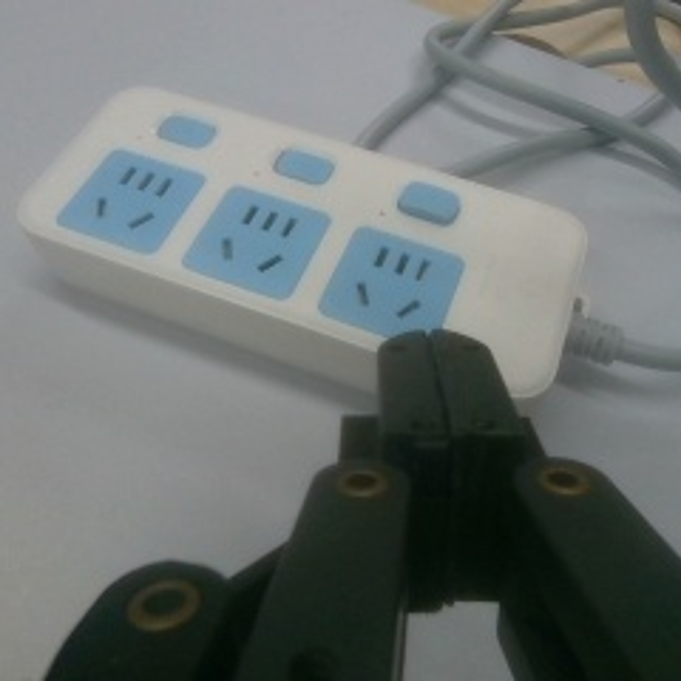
The camera sees the white power strip at a depth of 18.2 cm.
The longest measurement of the white power strip is around 16.5 cm.
